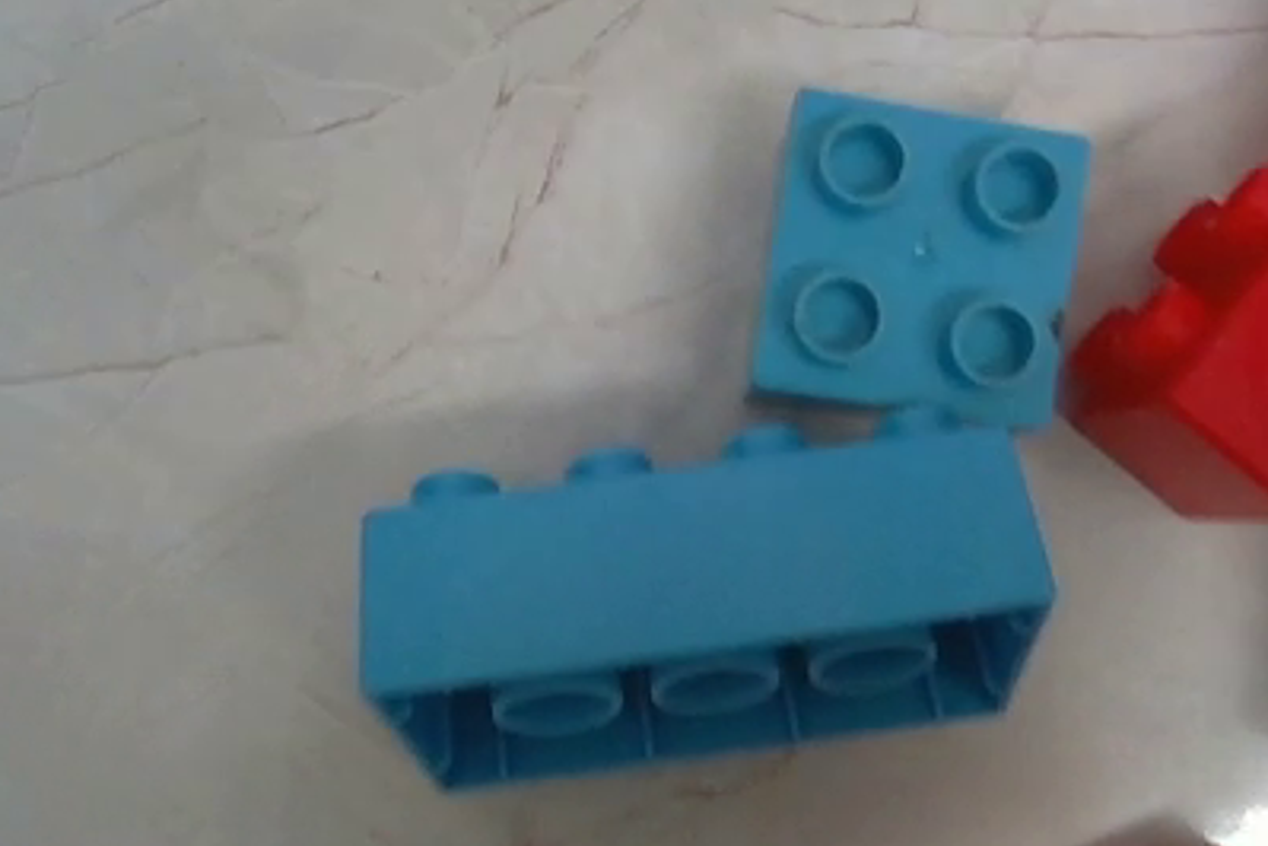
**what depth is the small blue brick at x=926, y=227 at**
Approx. 5.1 inches

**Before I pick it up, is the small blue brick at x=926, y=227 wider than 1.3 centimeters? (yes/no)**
Yes

